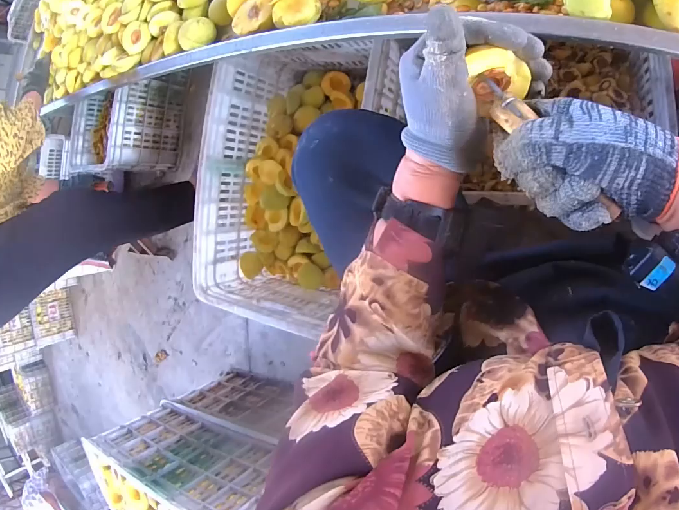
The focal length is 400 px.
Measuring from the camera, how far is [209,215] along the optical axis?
763 mm

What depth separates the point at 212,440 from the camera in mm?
767

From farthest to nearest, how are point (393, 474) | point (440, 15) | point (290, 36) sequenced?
1. point (290, 36)
2. point (440, 15)
3. point (393, 474)

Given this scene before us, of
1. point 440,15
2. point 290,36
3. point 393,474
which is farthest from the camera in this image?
point 290,36

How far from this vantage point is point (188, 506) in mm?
520

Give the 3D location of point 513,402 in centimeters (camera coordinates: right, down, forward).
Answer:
(9.3, 8.4, 19.4)

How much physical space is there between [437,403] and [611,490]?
13.5 cm

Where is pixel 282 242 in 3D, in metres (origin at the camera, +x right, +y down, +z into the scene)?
(-0.123, -0.026, 0.840)

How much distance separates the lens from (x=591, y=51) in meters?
0.53

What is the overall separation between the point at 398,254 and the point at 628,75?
548 millimetres

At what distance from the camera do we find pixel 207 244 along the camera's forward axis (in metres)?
0.77

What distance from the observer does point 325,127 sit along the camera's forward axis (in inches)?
16.07

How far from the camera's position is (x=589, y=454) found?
0.15 metres

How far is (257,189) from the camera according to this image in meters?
0.81

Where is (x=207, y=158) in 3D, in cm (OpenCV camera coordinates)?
(-26.4, -18.0, 72.4)

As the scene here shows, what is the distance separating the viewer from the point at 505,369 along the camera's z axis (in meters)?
0.23

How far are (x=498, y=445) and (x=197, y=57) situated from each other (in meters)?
0.57

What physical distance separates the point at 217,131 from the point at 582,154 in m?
0.69

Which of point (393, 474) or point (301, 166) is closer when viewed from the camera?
point (393, 474)

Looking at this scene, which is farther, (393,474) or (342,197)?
(342,197)

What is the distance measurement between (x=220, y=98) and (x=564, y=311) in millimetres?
699

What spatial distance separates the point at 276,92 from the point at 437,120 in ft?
2.31

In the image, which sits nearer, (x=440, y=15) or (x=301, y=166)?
(x=440, y=15)
